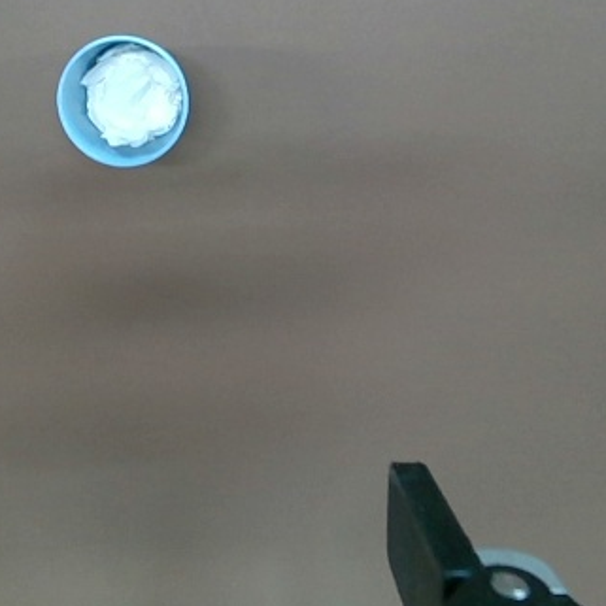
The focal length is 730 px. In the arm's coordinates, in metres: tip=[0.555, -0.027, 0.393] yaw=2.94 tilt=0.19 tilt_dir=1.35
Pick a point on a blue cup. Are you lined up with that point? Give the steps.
Blue cup: at (84, 133)
Going straight down, the gripper lands at: (208, 141)
Offset right in the image ~ -0.079 m
Offset up in the image ~ 0.021 m
Image right, in the arm's axes = (cos(yaw), sin(yaw)) = (cos(2.94), sin(2.94)) = (-0.980, 0.200)
Image up, in the arm's axes = (-sin(yaw), cos(yaw)) = (-0.200, -0.980)
Move = offset right * image right + offset up * image up = -0.079 * (-0.980, 0.200) + 0.021 * (-0.200, -0.980) = (0.073, -0.036) m
New position = tip + move = (0.555, -0.027) + (0.073, -0.036) = (0.628, -0.063) m
Length of the move = sqrt(0.073**2 + (-0.036)**2) = 0.081 m
Lined up (within 0.02 m)? 0.081 >= 0.02, so no
